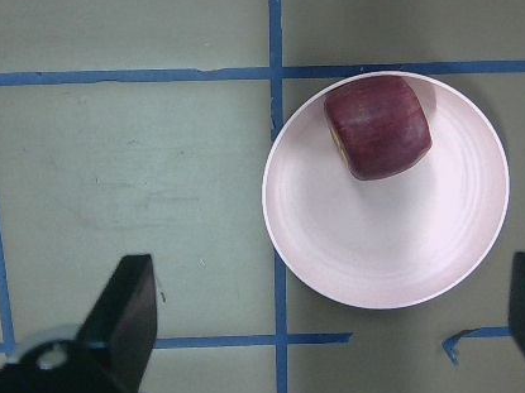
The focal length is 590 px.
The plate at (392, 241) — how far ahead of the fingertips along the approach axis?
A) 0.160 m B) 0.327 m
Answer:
B
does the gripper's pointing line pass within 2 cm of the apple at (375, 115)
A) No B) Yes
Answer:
A
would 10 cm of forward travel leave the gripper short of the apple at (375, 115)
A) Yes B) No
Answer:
A
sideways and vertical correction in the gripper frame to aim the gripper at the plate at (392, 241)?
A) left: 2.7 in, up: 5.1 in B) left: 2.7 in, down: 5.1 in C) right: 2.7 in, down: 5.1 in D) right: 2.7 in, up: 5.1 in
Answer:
C
